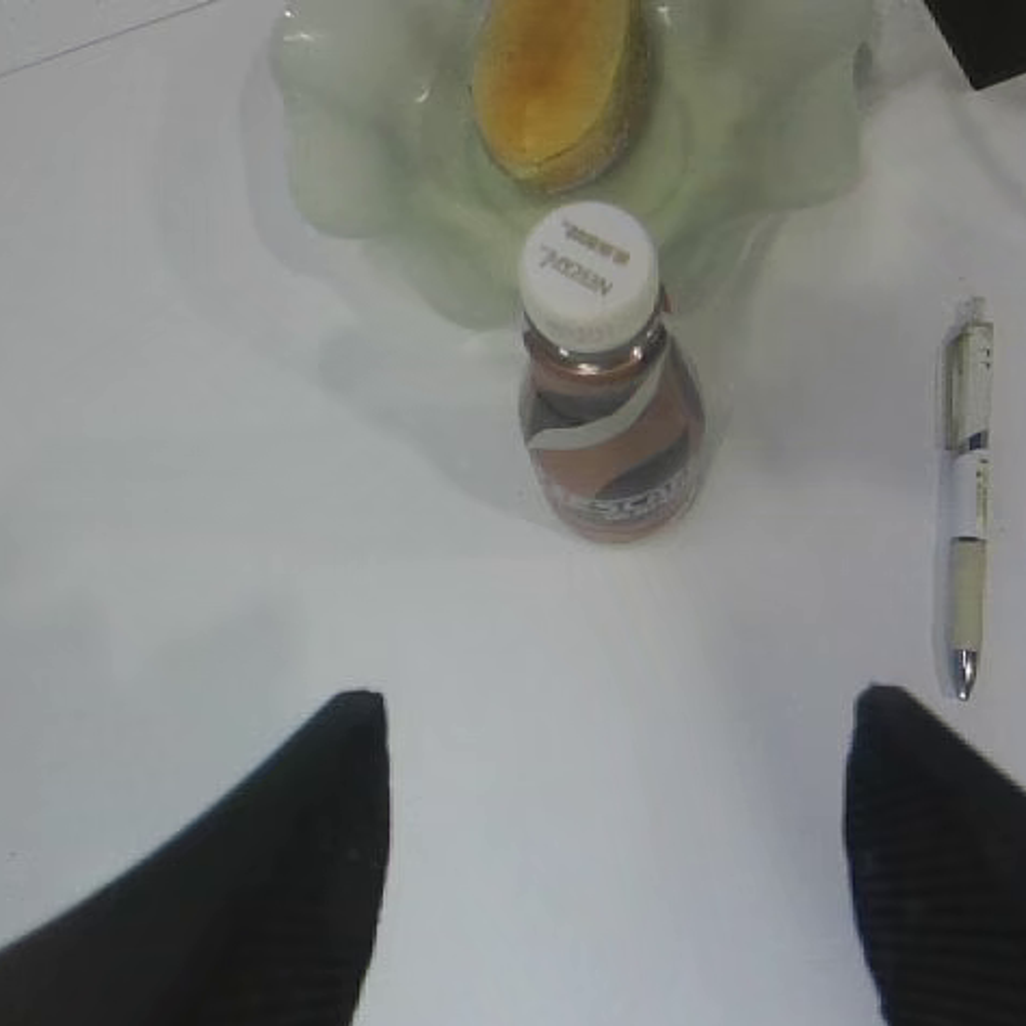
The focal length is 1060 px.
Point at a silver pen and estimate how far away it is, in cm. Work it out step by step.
Position in the image: (972, 347)
Endpoints: (969, 323), (969, 698)
Size in the image = 698 - 323 = 375 px
Real size ≈ 13.7 cm
Depth = focal length * real size / size in the image = 1060 * 13.7 / 375 = 38.7 cm
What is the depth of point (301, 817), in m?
0.09
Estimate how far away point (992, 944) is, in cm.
8.1
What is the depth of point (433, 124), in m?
0.44
